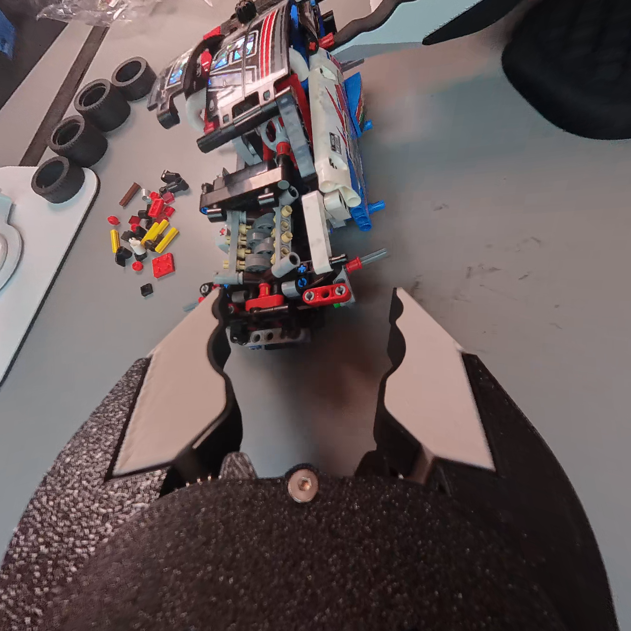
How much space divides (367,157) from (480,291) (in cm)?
12.6

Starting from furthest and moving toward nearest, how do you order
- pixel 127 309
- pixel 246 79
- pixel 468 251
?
pixel 127 309, pixel 468 251, pixel 246 79

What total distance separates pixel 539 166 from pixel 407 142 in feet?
0.278

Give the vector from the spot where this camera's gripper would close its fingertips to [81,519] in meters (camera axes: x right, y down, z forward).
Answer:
(-0.044, 0.053, -0.102)

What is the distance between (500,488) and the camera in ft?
0.181

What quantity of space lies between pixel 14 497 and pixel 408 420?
0.264 meters

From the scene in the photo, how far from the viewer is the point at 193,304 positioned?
7.43 inches

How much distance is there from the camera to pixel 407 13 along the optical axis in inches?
5.68

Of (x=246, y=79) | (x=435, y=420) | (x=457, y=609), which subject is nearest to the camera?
(x=457, y=609)

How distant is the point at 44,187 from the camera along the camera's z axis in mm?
247

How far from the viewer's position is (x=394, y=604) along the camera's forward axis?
38 mm

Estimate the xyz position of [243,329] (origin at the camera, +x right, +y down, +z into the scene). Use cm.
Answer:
(-3.9, 0.8, 14.2)

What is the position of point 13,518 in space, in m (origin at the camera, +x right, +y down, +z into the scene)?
(-0.195, 0.131, 0.171)

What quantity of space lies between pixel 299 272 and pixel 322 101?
87 mm

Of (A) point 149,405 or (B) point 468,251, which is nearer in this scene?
(A) point 149,405

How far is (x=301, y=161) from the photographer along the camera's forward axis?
125 mm

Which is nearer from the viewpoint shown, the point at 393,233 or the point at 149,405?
the point at 149,405

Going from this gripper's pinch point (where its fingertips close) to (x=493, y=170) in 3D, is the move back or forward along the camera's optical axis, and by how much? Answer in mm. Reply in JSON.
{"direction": "forward", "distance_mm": 20}

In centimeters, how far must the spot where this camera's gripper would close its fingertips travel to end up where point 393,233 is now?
6.9

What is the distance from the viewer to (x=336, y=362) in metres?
0.158

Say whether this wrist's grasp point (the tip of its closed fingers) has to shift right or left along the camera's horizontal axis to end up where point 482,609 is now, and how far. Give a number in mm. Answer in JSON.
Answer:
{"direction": "right", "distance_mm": 24}

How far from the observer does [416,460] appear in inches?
2.64

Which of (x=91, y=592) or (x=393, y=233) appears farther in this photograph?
(x=393, y=233)

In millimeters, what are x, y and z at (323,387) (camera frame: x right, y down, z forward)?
(5, 42, 156)

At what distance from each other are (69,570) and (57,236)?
29.5cm

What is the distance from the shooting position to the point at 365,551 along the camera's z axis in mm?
43

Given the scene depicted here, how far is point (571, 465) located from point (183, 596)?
0.163 meters
